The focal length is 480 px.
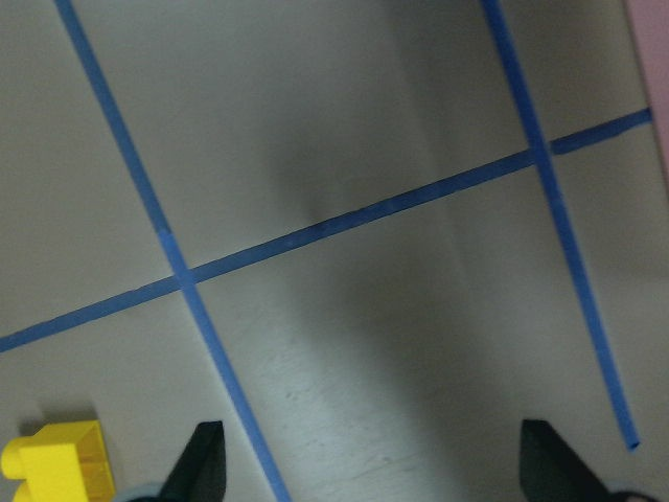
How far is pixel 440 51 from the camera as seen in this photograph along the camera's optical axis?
29.6 centimetres

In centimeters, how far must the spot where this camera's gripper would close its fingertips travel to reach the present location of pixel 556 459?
5.8

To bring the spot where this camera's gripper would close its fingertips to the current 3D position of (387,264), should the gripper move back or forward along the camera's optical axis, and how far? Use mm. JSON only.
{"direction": "forward", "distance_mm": 157}

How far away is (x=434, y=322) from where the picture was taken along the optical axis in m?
0.32

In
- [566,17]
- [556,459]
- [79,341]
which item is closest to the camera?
[556,459]

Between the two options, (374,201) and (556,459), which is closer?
(556,459)

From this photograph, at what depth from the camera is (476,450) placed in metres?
0.34

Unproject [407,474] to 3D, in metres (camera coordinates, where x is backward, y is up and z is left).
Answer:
(-0.341, -0.156, -0.049)

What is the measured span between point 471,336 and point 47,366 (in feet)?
0.95

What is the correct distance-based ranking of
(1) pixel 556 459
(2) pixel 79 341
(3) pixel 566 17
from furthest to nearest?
1. (2) pixel 79 341
2. (3) pixel 566 17
3. (1) pixel 556 459

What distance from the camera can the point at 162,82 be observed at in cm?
30.0

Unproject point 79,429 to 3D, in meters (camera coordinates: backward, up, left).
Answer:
(-0.331, -0.120, 0.176)

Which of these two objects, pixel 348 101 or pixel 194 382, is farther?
pixel 194 382

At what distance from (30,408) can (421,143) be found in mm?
322

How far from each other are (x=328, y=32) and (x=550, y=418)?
0.29 metres

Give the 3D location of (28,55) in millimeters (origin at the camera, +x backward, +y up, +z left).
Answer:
(-299, 122, 191)

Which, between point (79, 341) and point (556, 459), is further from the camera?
point (79, 341)

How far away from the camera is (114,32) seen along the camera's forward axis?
0.30 meters

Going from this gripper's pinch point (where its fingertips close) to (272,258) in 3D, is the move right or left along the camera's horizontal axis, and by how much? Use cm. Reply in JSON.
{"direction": "left", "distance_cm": 5.5}

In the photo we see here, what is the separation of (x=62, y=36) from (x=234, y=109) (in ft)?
0.37

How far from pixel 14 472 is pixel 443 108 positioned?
373mm

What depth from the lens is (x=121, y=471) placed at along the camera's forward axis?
0.34 m

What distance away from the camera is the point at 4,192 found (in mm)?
312

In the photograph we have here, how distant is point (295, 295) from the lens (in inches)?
12.66

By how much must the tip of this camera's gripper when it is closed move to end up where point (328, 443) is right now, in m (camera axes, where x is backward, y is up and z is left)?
(-0.178, -0.076, 0.018)

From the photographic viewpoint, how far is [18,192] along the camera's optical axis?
31.2 cm

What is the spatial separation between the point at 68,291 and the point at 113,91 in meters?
0.13
